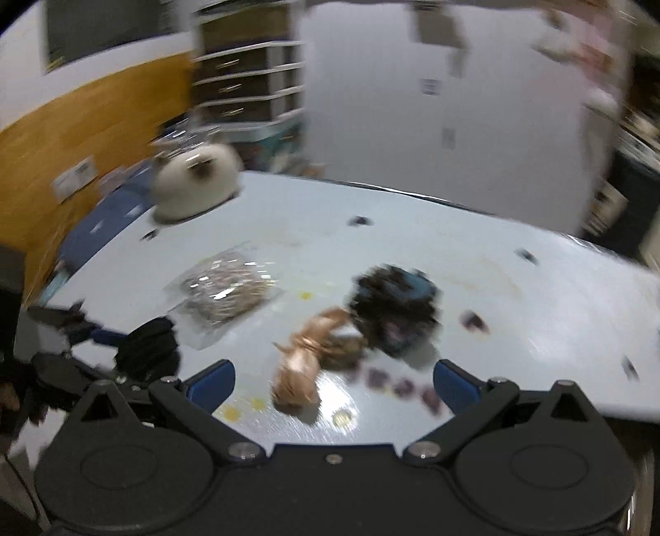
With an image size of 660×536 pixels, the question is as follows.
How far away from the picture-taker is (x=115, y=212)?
2.380 ft

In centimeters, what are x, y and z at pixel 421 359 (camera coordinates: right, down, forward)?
(8.3, 7.1, 28.6)

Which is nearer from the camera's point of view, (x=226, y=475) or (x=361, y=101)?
(x=226, y=475)

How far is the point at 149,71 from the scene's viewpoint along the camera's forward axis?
2.755 ft

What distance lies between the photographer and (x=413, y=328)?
10.84 inches

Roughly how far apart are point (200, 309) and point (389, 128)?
3.189ft

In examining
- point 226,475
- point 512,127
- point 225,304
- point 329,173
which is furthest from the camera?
point 329,173

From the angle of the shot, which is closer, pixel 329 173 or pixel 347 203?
pixel 347 203

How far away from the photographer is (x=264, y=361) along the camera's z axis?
28.8cm

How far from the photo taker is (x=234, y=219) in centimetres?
47.7

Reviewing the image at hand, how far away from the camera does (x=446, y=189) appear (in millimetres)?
1064

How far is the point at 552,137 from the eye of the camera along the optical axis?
755 mm

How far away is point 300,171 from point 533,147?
87.9 cm

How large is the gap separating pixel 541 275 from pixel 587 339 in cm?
11.7

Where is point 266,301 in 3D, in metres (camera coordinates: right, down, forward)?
(-0.081, 0.018, 0.347)

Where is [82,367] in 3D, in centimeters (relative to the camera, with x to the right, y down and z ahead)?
(-19.3, 6.2, 16.7)

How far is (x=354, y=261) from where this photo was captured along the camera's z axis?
0.390m

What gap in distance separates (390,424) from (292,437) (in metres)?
0.084

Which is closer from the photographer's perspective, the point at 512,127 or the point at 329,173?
the point at 512,127

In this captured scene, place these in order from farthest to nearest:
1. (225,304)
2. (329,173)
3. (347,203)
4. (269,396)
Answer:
1. (329,173)
2. (347,203)
3. (225,304)
4. (269,396)

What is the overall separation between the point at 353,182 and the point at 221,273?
982mm

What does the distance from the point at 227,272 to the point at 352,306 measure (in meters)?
0.149

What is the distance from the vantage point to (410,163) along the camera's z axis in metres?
1.060
